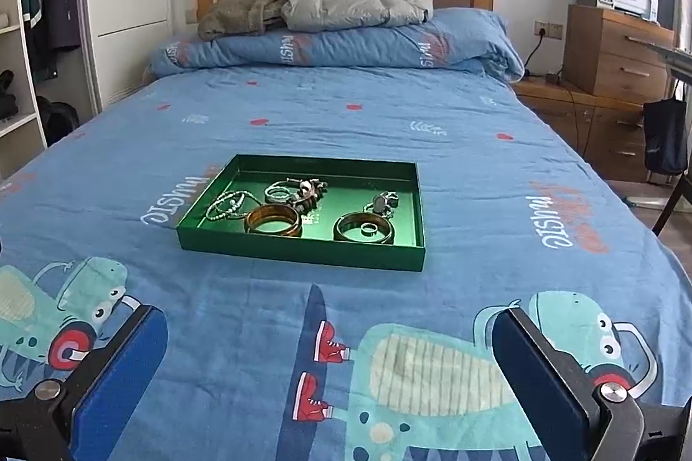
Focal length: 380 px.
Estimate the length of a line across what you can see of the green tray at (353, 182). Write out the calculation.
Physical size ≈ 31.5 cm
Opposite edges: (195, 201), (421, 217)
Size in the image = √((421 − 195)² + (217 − 201)²) = 227 px
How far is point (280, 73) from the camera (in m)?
1.394
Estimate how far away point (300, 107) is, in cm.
98.2
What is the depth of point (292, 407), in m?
0.286
